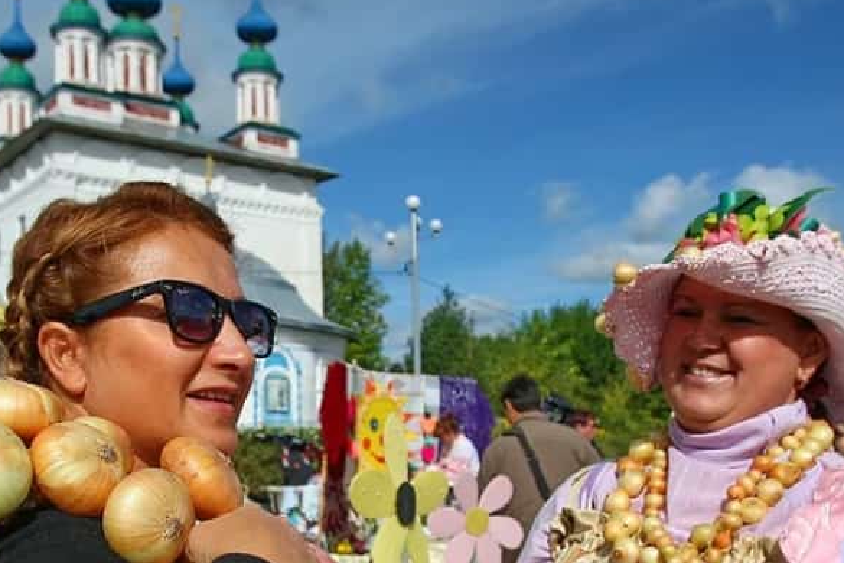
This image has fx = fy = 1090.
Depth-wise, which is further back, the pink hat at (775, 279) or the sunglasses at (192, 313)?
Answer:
the pink hat
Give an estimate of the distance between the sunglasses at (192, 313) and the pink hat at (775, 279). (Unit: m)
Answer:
about 0.613 m
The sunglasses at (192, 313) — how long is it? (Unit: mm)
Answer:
about 160 mm
